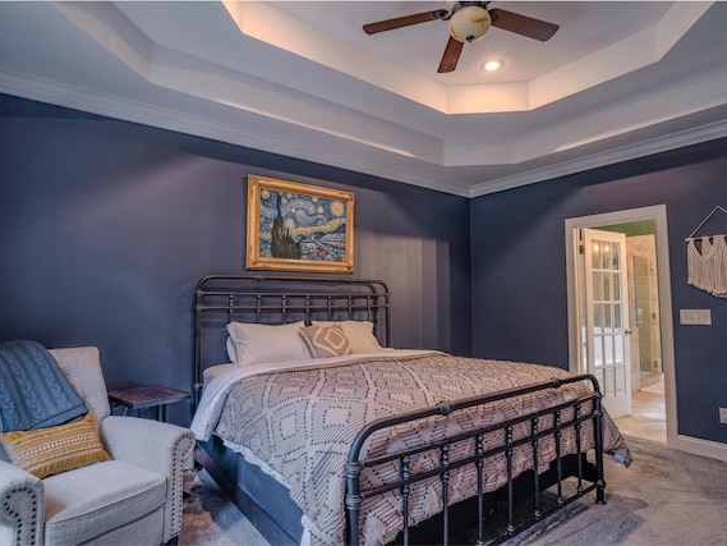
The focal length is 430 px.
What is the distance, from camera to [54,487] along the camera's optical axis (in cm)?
179

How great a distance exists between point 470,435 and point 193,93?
109 inches

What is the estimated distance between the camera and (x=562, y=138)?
12.9 ft

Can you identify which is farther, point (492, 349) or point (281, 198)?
point (492, 349)

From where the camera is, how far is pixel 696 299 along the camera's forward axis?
343 centimetres

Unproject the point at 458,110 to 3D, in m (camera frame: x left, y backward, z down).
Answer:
(-0.80, -3.64, -1.37)

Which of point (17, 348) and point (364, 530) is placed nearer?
point (364, 530)

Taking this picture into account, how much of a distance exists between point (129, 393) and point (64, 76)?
201 cm

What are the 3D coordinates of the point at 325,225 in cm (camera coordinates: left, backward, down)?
(35, -404, -44)

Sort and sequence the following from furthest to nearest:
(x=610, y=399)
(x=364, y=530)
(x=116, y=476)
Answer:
(x=610, y=399)
(x=116, y=476)
(x=364, y=530)

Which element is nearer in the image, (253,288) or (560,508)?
(560,508)

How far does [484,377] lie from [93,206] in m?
2.75

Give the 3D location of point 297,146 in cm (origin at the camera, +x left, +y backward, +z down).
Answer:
(59, -386, -112)

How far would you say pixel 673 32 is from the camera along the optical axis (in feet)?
8.66

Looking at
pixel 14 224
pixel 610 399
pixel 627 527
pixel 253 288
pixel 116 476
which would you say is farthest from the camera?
pixel 610 399

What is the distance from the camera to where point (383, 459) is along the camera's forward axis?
1.58m

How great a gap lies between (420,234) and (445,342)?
49.5 inches

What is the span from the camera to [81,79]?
2754 millimetres

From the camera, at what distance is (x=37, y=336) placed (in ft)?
8.94

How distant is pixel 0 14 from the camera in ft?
7.05

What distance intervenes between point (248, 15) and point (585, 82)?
96.0 inches

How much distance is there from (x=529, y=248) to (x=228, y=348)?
3273mm

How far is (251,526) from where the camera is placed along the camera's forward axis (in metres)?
2.27
